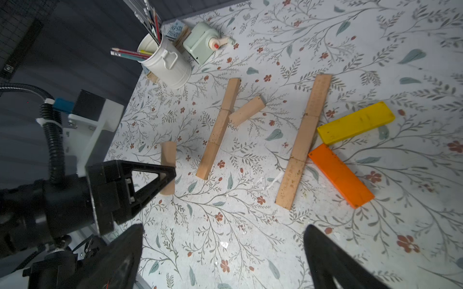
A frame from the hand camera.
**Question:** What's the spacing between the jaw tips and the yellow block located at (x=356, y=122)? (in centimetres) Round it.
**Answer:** About 26cm

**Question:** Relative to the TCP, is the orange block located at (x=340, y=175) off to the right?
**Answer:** Yes

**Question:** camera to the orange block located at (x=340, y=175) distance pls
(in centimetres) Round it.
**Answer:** About 23cm

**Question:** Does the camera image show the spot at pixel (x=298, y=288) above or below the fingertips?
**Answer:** Below

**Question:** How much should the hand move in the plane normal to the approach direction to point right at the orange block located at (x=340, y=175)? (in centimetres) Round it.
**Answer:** 17cm right; 6cm down

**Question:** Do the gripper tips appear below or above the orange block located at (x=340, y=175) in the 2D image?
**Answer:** Below

